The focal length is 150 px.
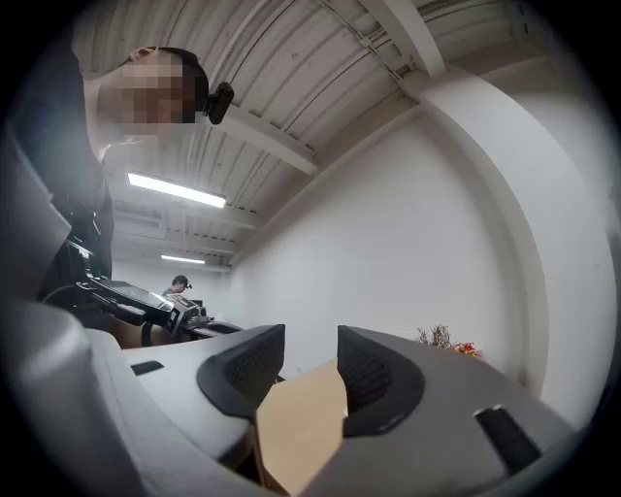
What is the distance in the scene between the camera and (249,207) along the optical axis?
8.997 ft

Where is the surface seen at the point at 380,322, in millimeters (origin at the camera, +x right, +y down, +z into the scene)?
(534, 566, 1005)

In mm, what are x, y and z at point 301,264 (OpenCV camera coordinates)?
(-133, 190, 1851)

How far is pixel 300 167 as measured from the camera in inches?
67.77

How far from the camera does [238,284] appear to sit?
144.78 inches

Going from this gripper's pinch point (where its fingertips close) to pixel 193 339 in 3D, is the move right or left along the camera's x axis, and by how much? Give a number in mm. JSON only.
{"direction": "left", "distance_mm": 224}

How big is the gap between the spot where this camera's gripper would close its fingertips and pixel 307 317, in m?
1.68

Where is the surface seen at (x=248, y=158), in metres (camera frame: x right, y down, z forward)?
(-0.873, -1.265, 1.758)

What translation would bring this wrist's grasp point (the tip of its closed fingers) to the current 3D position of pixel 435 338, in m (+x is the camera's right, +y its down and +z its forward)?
(0.536, 0.328, 0.353)

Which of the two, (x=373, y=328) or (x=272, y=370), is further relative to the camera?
(x=373, y=328)

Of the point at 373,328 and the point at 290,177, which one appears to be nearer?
the point at 373,328

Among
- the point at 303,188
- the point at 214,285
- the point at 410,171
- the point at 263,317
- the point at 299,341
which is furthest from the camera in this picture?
the point at 214,285

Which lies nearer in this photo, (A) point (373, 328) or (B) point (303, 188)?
(A) point (373, 328)

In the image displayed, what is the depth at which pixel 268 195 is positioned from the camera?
8.292 ft

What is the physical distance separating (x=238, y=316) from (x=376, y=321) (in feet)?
11.78

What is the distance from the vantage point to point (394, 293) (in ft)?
3.23

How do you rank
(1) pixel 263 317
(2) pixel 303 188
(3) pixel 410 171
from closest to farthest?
(3) pixel 410 171
(2) pixel 303 188
(1) pixel 263 317

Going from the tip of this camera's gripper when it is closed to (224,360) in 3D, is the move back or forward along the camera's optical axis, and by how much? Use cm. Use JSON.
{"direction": "back", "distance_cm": 5.4}

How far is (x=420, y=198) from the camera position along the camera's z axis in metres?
0.94

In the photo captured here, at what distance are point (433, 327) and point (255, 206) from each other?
3.10 meters

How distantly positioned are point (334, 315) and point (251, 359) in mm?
1425

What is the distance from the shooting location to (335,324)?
131.4 centimetres

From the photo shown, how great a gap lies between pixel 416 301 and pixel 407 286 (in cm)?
12.3

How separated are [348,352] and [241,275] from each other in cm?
400.9

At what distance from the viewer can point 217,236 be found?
3812 mm

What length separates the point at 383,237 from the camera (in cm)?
113.0

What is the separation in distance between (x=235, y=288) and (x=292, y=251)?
2842 millimetres
